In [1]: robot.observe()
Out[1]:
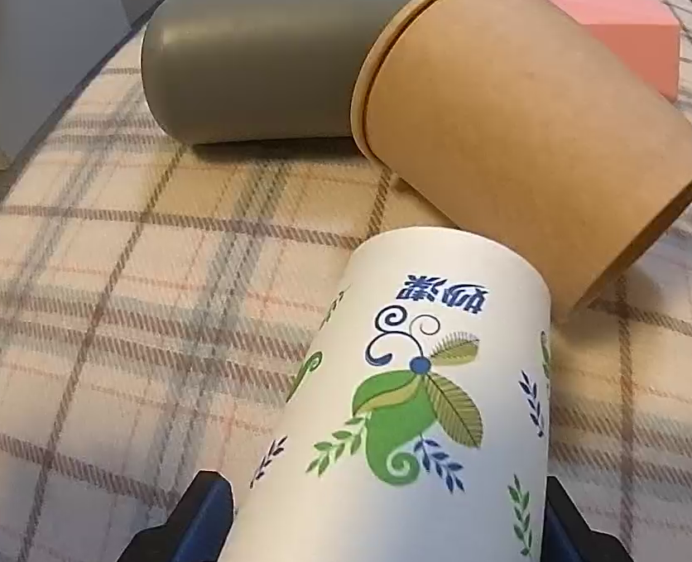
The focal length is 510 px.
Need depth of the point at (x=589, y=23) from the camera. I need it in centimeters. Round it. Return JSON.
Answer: {"value_cm": 17}
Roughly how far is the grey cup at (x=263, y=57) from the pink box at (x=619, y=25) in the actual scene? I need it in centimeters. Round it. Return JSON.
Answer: {"value_cm": 14}
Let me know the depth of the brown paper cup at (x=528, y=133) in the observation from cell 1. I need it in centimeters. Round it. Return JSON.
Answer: {"value_cm": 12}
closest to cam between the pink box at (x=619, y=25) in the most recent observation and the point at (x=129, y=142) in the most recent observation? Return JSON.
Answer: {"value": "pink box at (x=619, y=25) in the most recent observation"}
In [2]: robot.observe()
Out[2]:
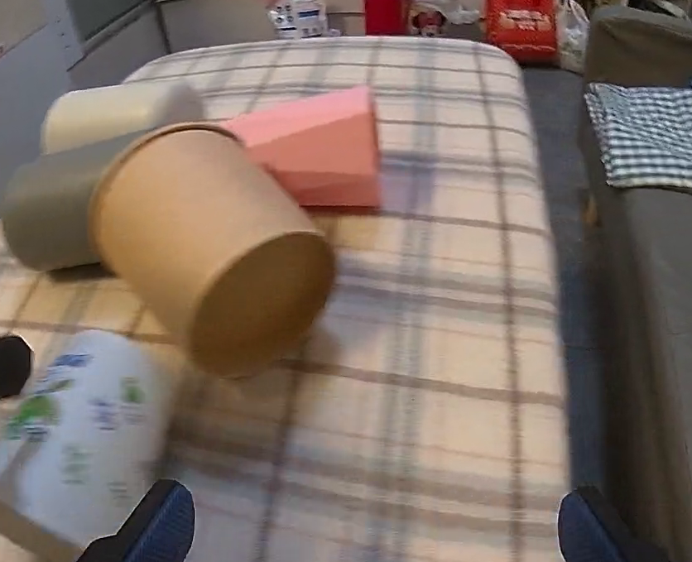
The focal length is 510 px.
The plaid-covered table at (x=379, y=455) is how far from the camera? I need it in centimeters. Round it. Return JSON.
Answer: {"value_cm": 19}
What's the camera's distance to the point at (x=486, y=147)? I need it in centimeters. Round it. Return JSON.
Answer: {"value_cm": 32}
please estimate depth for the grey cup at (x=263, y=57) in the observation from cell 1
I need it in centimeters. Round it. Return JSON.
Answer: {"value_cm": 17}
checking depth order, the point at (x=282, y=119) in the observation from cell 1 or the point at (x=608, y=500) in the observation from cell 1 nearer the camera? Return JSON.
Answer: {"value": "point at (x=608, y=500) in the observation from cell 1"}
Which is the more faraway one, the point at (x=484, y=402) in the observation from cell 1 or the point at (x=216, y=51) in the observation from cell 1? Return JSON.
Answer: {"value": "point at (x=216, y=51) in the observation from cell 1"}
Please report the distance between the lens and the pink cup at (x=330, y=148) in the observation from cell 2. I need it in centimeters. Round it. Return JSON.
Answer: {"value_cm": 25}
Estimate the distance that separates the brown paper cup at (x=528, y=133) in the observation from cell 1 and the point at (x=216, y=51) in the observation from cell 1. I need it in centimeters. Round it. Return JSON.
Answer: {"value_cm": 11}
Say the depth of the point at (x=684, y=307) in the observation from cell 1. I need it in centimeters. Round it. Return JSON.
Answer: {"value_cm": 16}
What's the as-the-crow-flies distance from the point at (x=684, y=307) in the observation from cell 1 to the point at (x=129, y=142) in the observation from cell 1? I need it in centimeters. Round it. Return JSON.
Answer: {"value_cm": 25}
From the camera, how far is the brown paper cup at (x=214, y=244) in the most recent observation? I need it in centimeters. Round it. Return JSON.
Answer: {"value_cm": 18}
